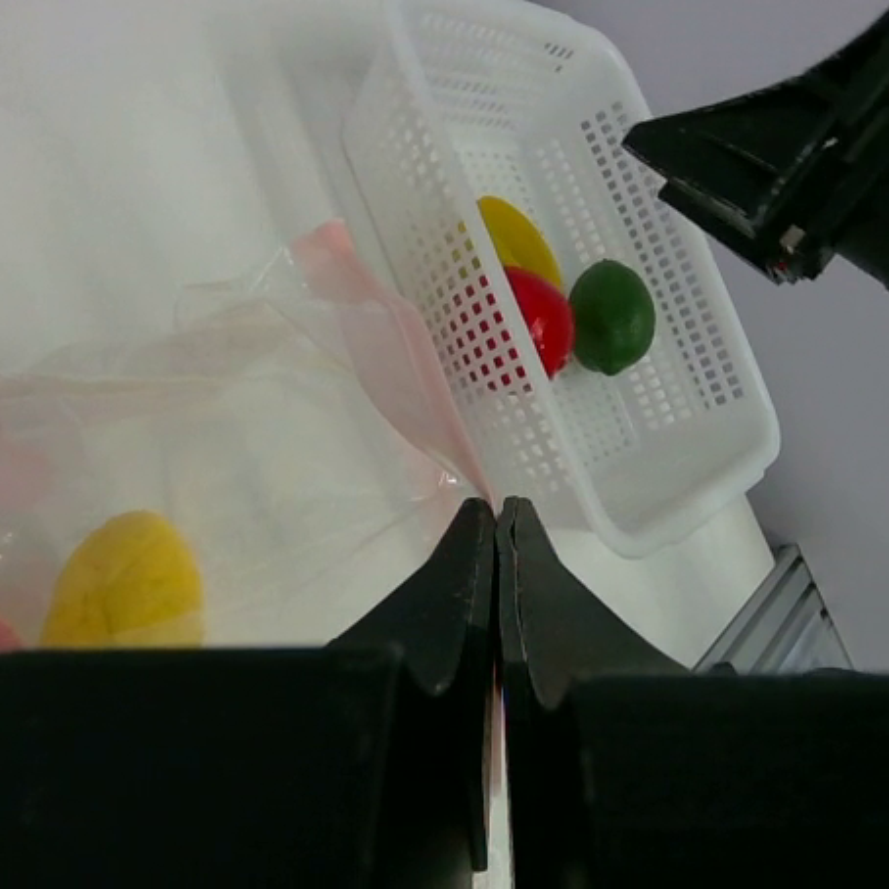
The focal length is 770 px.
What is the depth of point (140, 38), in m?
0.41
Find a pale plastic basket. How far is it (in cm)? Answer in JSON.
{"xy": [496, 96], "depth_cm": 55.9}
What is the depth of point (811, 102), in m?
0.32
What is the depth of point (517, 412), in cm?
41.4
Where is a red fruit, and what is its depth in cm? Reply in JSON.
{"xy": [545, 310], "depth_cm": 44.9}
